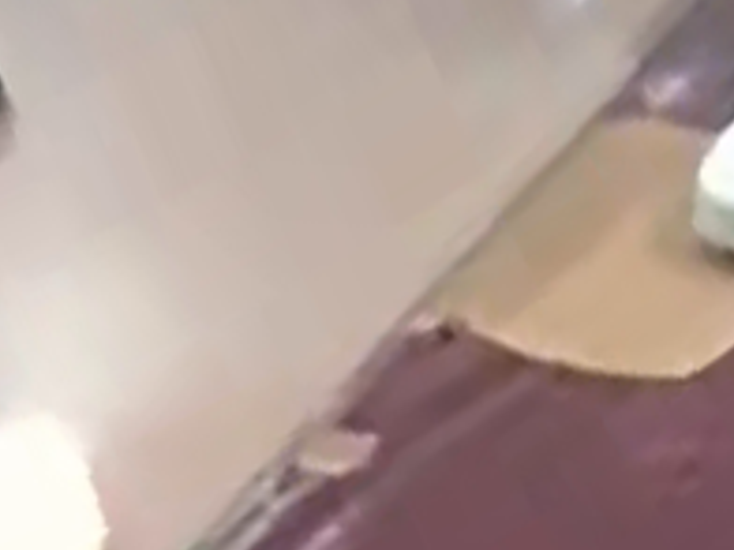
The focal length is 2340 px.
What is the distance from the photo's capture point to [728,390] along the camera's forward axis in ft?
2.632

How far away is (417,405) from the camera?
835 millimetres

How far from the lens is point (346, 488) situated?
2.619 feet

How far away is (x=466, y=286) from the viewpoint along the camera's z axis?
0.988m

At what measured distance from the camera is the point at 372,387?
86.9 cm

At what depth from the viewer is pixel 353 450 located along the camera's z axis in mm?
827

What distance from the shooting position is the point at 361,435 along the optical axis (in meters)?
0.830
